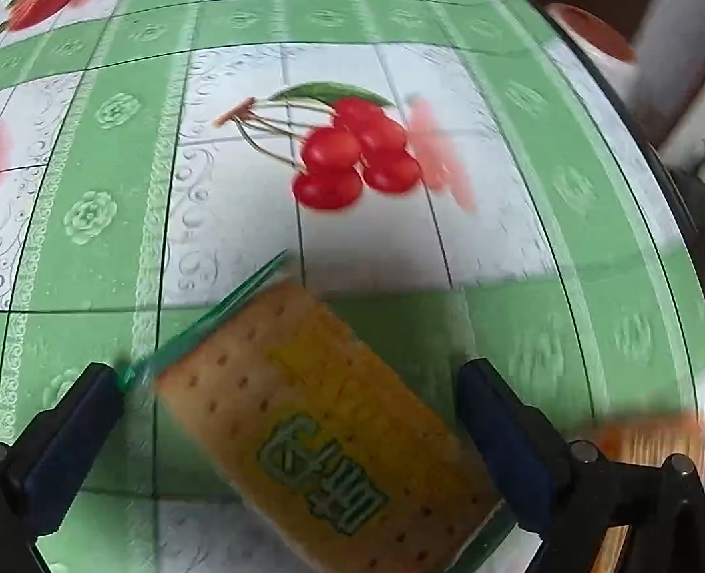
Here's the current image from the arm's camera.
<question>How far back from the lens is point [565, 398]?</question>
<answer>Approx. 12.2 cm</answer>
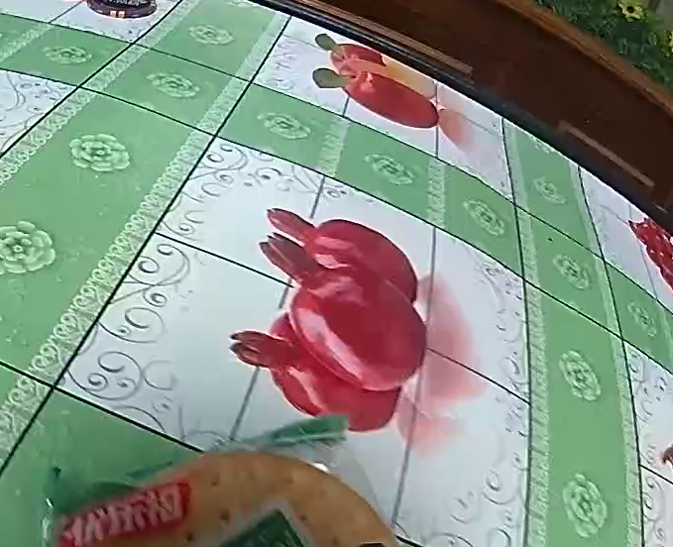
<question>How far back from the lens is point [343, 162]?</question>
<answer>Approx. 25.8 cm</answer>
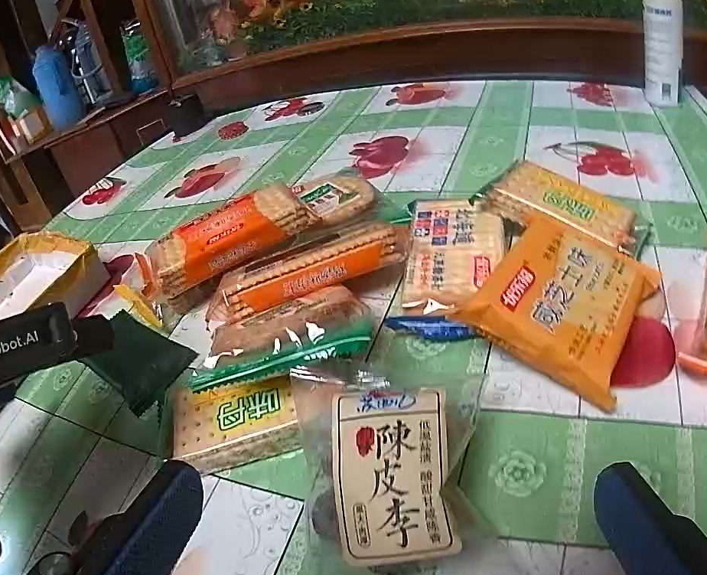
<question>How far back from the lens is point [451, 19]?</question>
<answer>Approx. 110.2 cm</answer>
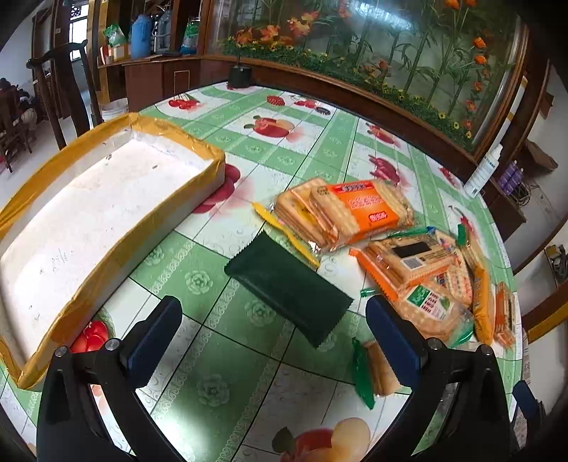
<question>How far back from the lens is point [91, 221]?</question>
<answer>Approx. 16.4 cm</answer>
